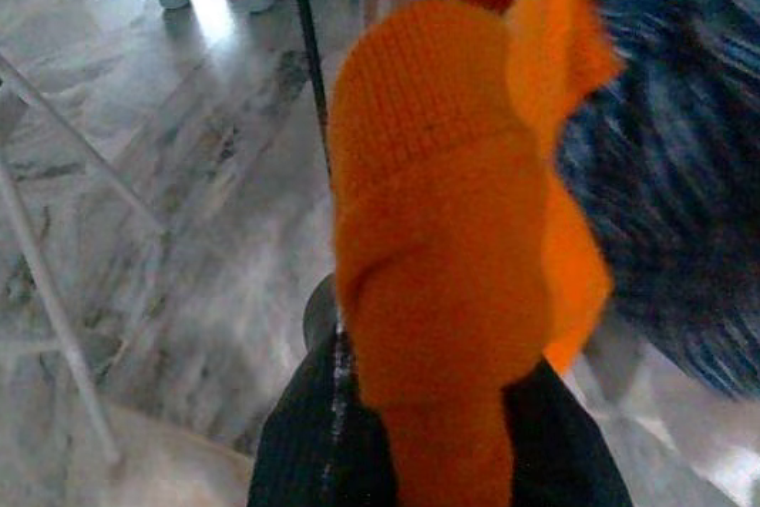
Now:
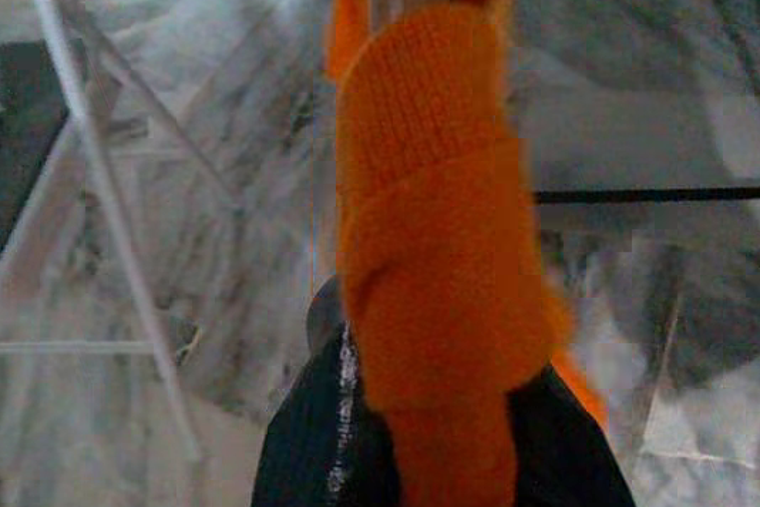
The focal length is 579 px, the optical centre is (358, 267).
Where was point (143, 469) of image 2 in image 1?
[63, 476]
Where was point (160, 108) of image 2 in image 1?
[69, 129]
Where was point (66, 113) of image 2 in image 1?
out of view
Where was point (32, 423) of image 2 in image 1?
out of view
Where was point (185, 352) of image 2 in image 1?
[109, 365]
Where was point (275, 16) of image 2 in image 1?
[206, 67]
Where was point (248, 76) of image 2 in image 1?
[179, 119]
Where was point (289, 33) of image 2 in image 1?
[219, 80]
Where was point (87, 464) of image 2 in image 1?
[10, 477]
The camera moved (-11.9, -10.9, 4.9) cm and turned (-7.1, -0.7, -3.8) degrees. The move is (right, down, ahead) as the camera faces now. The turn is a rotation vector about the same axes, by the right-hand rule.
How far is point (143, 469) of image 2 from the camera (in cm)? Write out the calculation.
Same point in image 1: (63, 476)
Lens distortion: small
Corrected for the turn = (63, 476) rotated by (7.1, 0.7, 3.8) degrees = (71, 378)
Parallax in y = 378 - 469 = -91 px
Pixels from centre = 378 - 267 = 111 px
Depth = (focal length * move down - pixels from centre * move ahead) / parallax = (579 * (-10.9) - 111 * 4.9) / (-91) = (-6311.1 - 543.9) / (-91) = -6855 / (-91) = 75.3 cm
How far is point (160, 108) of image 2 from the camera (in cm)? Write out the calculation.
Same point in image 1: (69, 129)
Lens distortion: small
Corrected for the turn = (69, 129) rotated by (7.1, 0.7, 3.8) degrees = (79, 32)
Parallax in x = 79 - 160 = -81 px
Pixels from centre = 79 - 358 = -279 px
Depth = (focal length * move right - pixels from centre * move ahead) / parallax = (579 * (-11.9) - (-279) * 4.9) / (-81) = (-6890.1 - (-1367.1)) / (-81) = -5523 / (-81) = 68.2 cm
